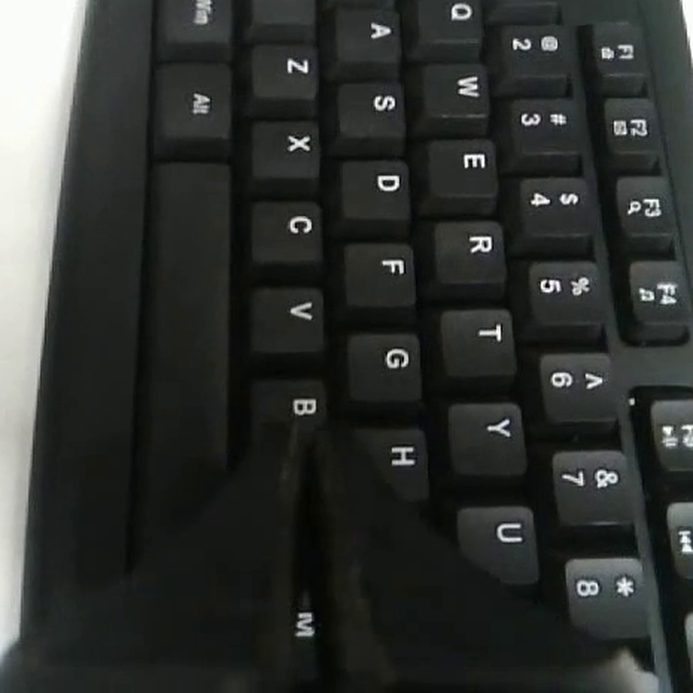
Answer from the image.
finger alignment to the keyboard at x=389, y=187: 1.8 cm right, 4.3 cm up
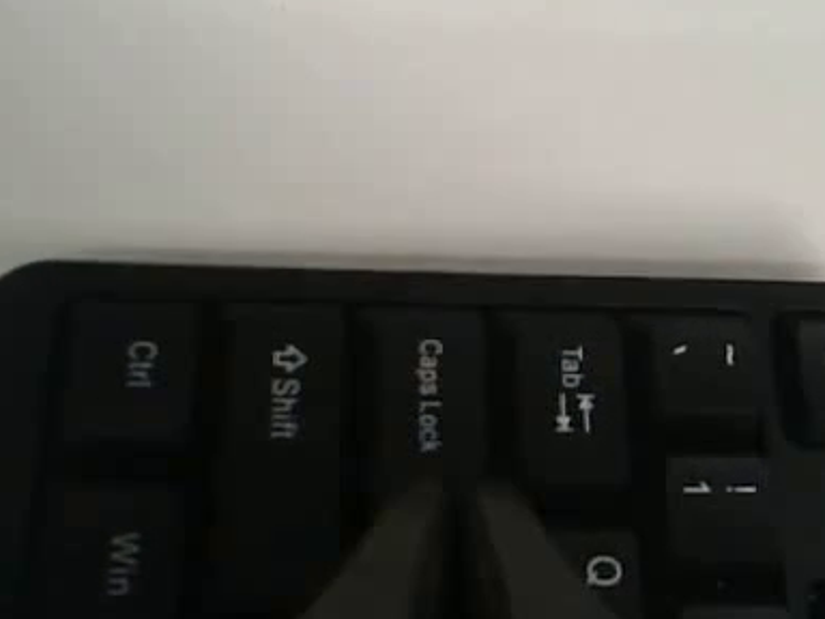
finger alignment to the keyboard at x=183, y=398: 3.4 cm left, 1.6 cm up
